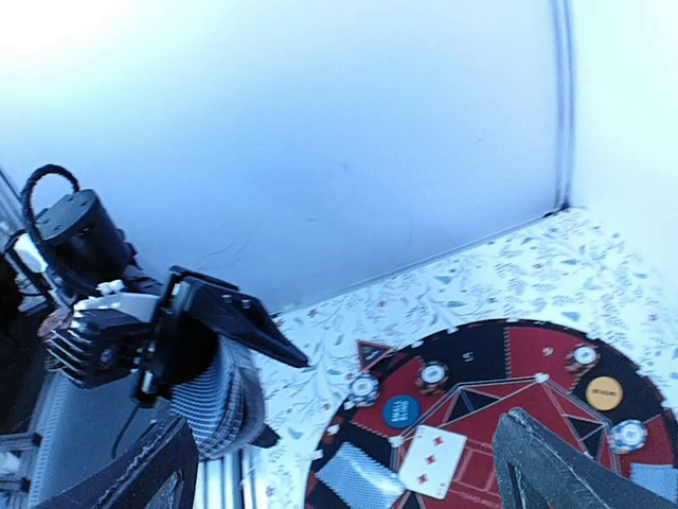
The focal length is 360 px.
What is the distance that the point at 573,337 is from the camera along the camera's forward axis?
1.420ft

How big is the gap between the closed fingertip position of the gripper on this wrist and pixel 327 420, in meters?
0.407

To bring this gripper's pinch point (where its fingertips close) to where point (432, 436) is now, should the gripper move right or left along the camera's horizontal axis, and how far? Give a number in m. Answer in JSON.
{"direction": "right", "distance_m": 0.112}

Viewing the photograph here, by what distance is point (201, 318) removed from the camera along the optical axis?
0.645 feet

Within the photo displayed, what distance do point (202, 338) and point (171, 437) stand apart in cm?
13.5

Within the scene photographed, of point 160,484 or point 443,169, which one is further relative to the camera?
point 443,169

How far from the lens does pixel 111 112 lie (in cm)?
44.9

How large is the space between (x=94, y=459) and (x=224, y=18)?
2.465 feet

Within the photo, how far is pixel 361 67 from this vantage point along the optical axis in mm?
483

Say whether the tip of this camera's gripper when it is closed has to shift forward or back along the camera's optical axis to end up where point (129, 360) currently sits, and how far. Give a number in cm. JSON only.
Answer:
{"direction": "forward", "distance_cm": 7.2}

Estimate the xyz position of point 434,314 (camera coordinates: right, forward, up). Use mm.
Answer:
(147, 549, -97)

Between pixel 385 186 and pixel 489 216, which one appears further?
pixel 489 216

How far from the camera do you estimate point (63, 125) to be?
1.431ft

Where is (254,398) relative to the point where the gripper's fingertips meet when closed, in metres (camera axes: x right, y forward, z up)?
(-0.041, 0.061, -0.015)

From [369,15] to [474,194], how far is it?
14.77 inches

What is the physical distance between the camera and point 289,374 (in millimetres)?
537

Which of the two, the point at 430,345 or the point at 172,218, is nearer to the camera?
the point at 430,345

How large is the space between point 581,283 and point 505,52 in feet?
1.311

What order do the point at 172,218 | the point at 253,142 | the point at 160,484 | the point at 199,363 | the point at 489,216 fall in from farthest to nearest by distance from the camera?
1. the point at 489,216
2. the point at 172,218
3. the point at 253,142
4. the point at 199,363
5. the point at 160,484

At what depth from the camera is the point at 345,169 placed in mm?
577

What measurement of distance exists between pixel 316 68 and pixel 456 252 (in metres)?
0.437

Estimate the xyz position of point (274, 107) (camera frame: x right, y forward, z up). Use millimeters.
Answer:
(-97, 499, 214)

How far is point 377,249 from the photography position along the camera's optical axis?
2.237ft

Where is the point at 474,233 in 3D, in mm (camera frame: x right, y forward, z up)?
(271, 701, 38)

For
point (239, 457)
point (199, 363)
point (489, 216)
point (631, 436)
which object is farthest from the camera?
point (489, 216)

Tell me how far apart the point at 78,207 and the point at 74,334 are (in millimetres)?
126

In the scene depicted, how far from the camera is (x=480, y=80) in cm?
51.9
